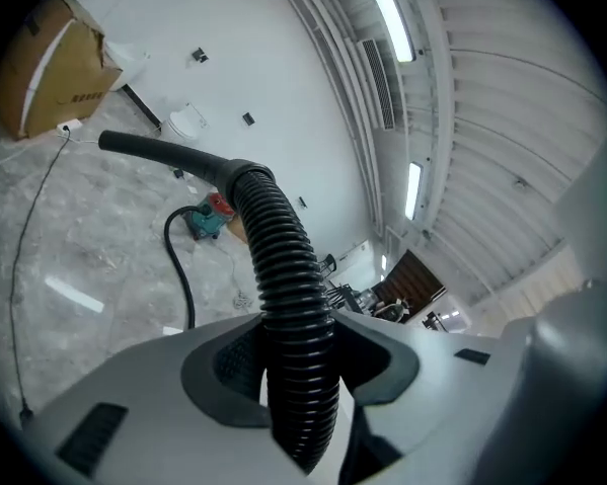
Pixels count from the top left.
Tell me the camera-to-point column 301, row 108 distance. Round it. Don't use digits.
one hundred eighty-three centimetres
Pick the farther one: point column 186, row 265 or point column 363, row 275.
point column 363, row 275
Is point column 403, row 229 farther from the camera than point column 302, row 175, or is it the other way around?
point column 403, row 229
